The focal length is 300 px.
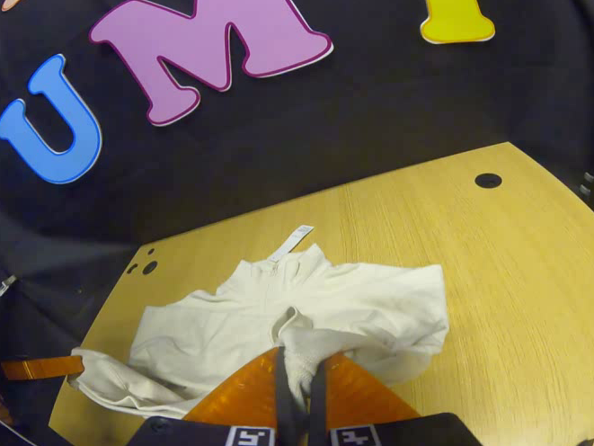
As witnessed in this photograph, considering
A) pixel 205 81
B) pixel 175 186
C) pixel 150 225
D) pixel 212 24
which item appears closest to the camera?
pixel 212 24

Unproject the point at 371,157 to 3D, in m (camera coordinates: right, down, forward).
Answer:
(0.161, -0.160, 0.597)

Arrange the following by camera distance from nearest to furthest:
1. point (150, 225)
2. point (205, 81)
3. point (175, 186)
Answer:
point (205, 81) → point (175, 186) → point (150, 225)

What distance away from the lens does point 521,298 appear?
0.28m

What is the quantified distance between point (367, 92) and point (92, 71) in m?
0.49

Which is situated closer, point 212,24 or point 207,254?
point 212,24

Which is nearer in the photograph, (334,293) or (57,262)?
(334,293)

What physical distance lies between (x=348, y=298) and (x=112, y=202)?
555 mm

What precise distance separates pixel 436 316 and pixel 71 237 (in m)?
0.83

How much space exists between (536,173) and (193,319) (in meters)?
0.75

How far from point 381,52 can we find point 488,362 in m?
0.53

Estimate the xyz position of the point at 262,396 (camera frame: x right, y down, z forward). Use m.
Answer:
(-0.013, 0.073, 0.089)

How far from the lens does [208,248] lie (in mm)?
676

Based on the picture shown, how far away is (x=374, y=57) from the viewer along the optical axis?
15.79 inches

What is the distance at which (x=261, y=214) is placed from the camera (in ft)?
2.34

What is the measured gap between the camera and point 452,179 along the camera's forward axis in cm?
54.0

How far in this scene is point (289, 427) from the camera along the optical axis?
0.07 meters

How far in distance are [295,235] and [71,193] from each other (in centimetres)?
53.2

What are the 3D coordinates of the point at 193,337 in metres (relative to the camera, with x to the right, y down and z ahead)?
(-0.174, 0.218, 0.429)

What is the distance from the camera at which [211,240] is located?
0.70 m

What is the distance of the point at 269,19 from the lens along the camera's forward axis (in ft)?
1.01

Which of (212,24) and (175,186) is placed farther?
(175,186)

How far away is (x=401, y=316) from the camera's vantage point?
12.99 inches
